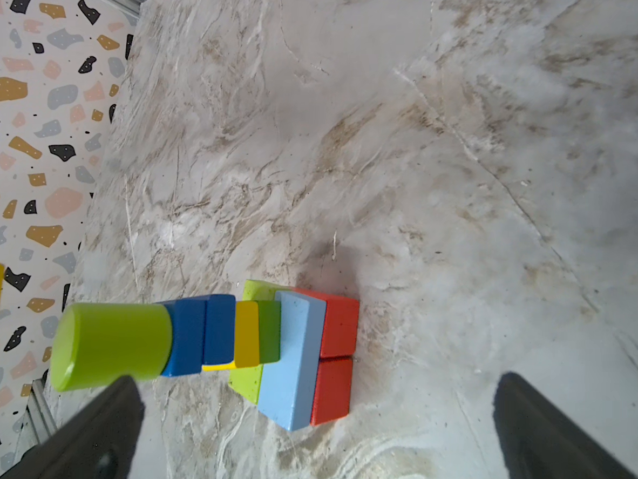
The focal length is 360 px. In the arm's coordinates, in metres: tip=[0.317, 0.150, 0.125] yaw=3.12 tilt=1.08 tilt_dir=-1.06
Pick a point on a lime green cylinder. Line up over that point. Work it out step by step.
Lime green cylinder: at (112, 341)
Going straight down, the gripper lands at: (478, 372)
Offset right in the image ≈ -0.090 m
Offset up in the image ≈ 0.014 m
Image right, in the arm's axes = (cos(yaw), sin(yaw)) = (cos(3.12), sin(3.12)) = (-1.000, 0.022)
Image up, in the arm's axes = (-sin(yaw), cos(yaw)) = (-0.022, -1.000)
Move = offset right × image right + offset up × image up = -0.090 × (-1.000, 0.022) + 0.014 × (-0.022, -1.000) = (0.090, -0.016) m
Goal = tip + move = (0.317, 0.150) + (0.090, -0.016) = (0.407, 0.134) m
Distance to move = √(0.090² + (-0.016)²) = 0.091 m
Lined up before moving (within 0.02 m)? 0.091 ≥ 0.02, so no
